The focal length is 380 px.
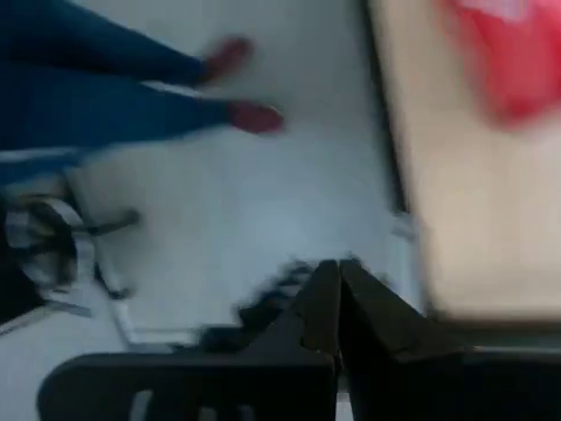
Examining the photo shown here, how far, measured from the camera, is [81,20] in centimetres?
76.1

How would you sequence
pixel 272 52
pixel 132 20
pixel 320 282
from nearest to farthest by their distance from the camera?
pixel 320 282 < pixel 272 52 < pixel 132 20

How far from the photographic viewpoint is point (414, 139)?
0.296m

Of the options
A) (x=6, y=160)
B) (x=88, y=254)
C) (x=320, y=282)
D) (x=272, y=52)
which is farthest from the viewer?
(x=88, y=254)

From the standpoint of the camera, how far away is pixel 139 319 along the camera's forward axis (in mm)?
1774

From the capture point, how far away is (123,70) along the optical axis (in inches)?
35.42

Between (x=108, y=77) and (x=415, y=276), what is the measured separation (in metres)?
0.736

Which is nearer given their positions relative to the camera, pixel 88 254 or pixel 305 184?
pixel 305 184

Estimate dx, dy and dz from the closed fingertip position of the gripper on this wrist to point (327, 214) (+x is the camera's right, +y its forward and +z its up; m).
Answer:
(0.140, 1.121, 0.006)

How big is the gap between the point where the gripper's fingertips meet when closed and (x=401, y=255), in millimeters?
217

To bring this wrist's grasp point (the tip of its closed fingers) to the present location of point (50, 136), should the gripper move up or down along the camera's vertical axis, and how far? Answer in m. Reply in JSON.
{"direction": "up", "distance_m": 0.142}

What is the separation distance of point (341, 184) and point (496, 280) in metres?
0.895

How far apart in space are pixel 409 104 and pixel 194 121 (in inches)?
31.15

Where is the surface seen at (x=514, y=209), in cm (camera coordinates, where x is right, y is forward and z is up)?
(18.4, 28.5, 0.0)

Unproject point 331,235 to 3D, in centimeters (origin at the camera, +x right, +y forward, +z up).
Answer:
(17.0, 124.5, -8.3)

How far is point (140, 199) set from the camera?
1.567 meters

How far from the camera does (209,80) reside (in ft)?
3.936

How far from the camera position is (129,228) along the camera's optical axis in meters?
1.638

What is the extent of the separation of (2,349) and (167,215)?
169.4 cm

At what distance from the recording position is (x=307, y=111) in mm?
1165

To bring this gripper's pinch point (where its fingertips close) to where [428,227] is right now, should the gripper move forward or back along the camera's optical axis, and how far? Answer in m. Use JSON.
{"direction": "forward", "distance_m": 0.201}

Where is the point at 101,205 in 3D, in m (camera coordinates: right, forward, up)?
(-0.776, 1.676, 0.023)

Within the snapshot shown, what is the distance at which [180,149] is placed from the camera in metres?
1.413

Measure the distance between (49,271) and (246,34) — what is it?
1369mm

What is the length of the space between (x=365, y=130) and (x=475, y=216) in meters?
0.850

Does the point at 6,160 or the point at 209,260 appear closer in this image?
the point at 6,160

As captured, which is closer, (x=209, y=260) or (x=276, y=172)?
(x=276, y=172)
